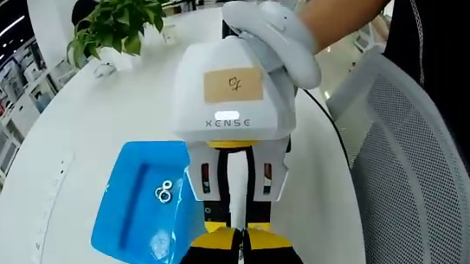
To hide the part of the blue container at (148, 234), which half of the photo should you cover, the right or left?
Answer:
Left.
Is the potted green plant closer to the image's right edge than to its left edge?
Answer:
No.
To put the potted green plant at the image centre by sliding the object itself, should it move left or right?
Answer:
Right.
